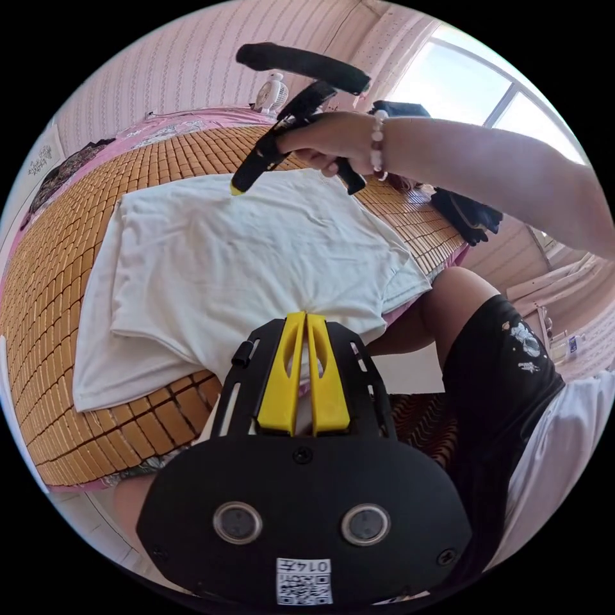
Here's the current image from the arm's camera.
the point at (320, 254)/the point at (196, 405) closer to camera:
The point at (196, 405).
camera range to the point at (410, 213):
15.5 inches.
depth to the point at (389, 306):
8.9 inches.
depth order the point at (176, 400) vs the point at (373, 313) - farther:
The point at (373, 313).
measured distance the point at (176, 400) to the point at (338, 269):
8.6 inches.
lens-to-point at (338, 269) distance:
8.5 inches.
